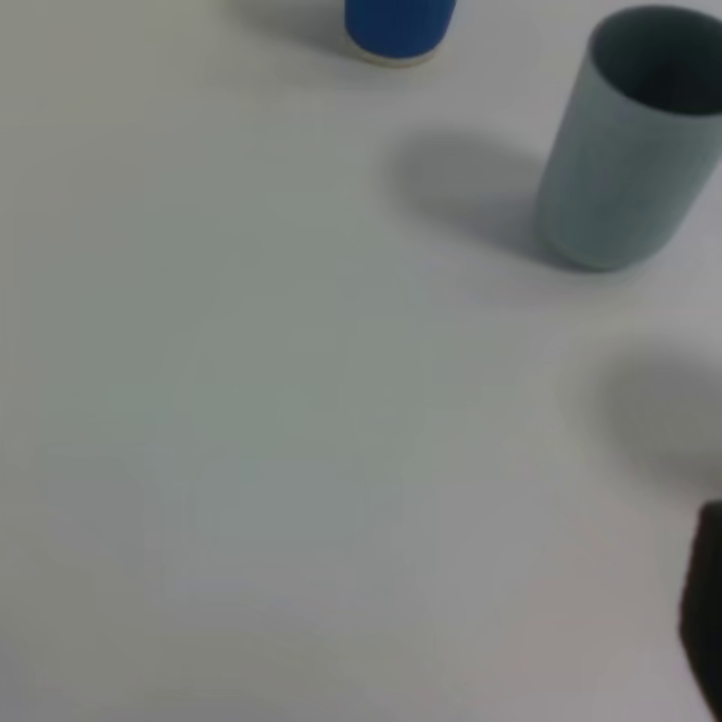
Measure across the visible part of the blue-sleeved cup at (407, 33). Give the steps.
Physical span ≈ 4.8 cm
Opposite edges: (348, 33), (445, 33)
Span in pixels = 445 - 348 = 97 px
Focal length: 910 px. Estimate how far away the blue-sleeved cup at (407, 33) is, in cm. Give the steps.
Depth = focal length × physical span / span in pixels = 910 × 4.8 / 97 = 45.0 cm
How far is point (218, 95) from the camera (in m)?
0.46
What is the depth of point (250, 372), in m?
0.37
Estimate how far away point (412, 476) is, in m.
0.34
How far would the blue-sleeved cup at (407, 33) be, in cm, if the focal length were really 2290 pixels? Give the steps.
Depth = focal length × physical span / span in pixels = 2290 × 4.8 / 97 = 113.3 cm
